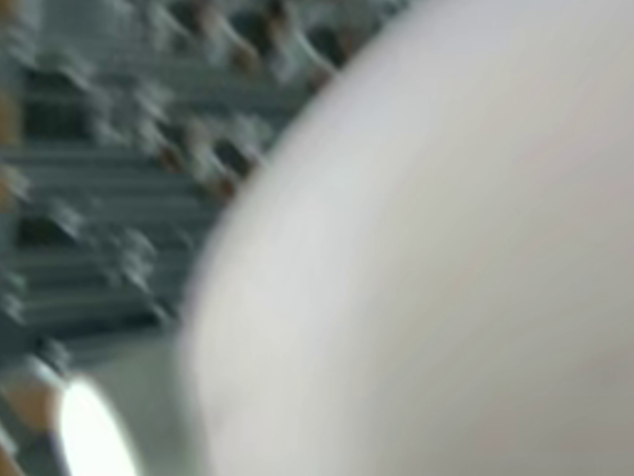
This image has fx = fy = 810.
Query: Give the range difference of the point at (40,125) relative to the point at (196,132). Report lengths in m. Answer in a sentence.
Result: The additional distance from the camera to the point at (40,125), beyond the point at (196,132), is 0.062 m.
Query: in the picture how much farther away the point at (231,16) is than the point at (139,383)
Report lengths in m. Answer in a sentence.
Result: The depth gap between the point at (139,383) and the farther point at (231,16) is 0.096 m.
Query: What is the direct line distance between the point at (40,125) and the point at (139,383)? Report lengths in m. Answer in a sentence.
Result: The Euclidean distance from the point at (40,125) to the point at (139,383) measures 0.225 m.
